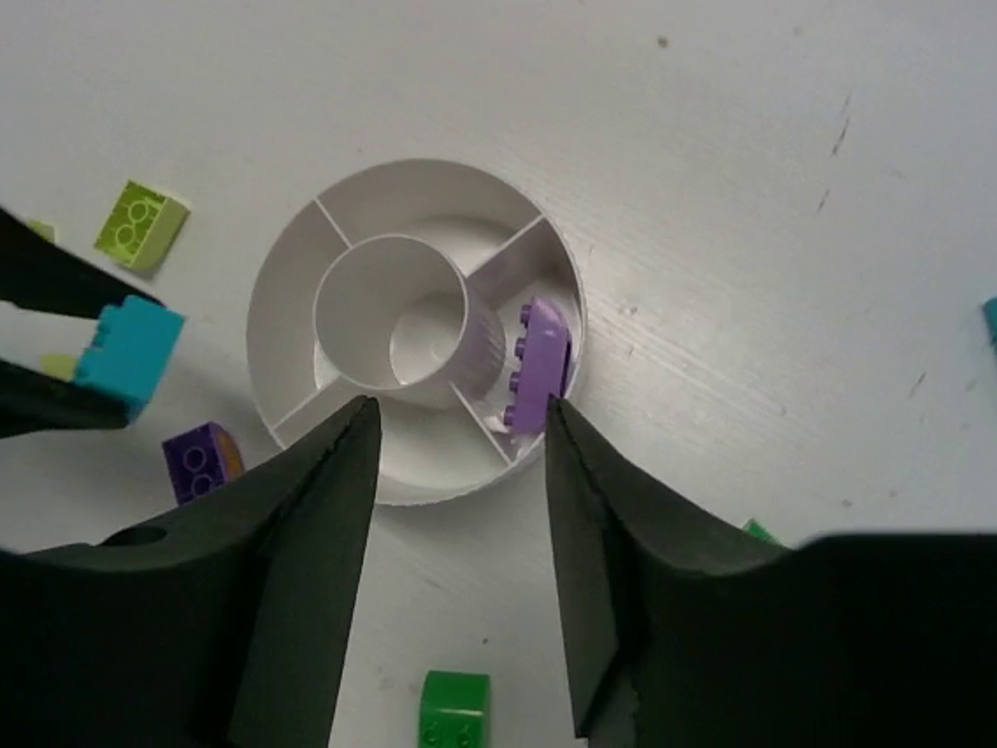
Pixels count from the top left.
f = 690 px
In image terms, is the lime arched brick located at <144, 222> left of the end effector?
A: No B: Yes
B: Yes
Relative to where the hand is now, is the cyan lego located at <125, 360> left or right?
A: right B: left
B: left
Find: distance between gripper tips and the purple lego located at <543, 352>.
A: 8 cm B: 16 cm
B: 16 cm
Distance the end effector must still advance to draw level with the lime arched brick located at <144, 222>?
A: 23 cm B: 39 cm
A: 23 cm
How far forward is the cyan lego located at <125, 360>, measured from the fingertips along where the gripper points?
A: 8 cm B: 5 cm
B: 5 cm
